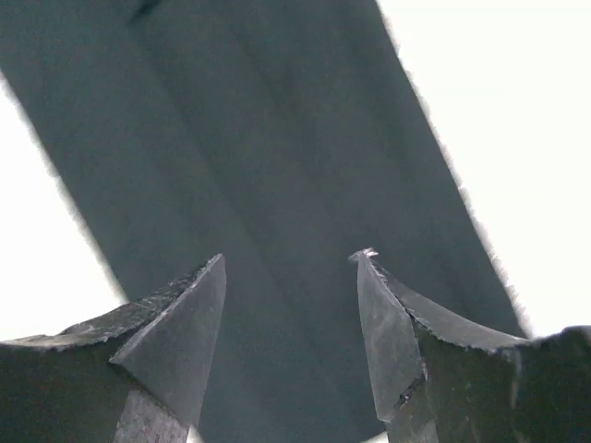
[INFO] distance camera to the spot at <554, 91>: 29.5 centimetres.
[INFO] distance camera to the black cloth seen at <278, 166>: 27.4 centimetres.
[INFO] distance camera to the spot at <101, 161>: 26.4 centimetres.
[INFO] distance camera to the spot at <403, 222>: 28.8 centimetres.
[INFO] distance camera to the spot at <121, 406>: 6.6 centimetres.
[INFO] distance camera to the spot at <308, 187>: 27.8 centimetres.
